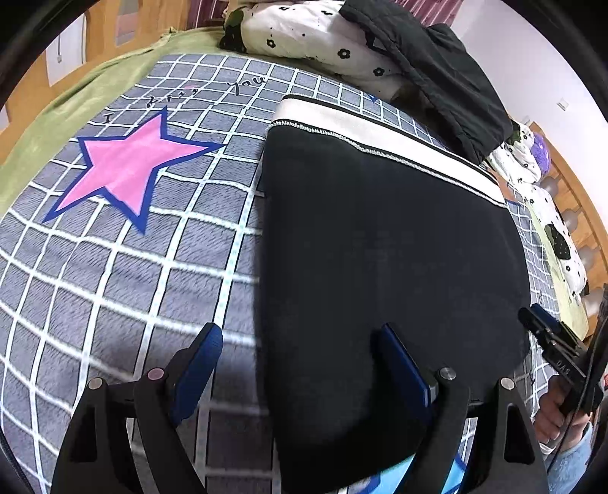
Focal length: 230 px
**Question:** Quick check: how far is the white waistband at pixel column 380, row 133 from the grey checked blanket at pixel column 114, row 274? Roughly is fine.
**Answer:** approx. 248 millimetres

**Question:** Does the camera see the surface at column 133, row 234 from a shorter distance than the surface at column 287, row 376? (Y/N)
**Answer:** N

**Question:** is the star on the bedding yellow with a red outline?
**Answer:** no, it's pink with a blue outline

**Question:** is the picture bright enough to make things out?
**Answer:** yes, it's well lit and things are easy to make out.

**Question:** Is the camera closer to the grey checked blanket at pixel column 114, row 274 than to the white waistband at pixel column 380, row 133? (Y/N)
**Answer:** Y

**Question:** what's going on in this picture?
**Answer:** a black piece of fabric with a white band along its top lies on a grey checked bedspread, with dark gripper jaws in front of it and more bedding and a dark jacket-like item behind.

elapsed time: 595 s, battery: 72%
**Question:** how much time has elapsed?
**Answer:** 595 seconds have elapsed.

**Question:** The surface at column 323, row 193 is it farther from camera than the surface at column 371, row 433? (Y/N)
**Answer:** Y

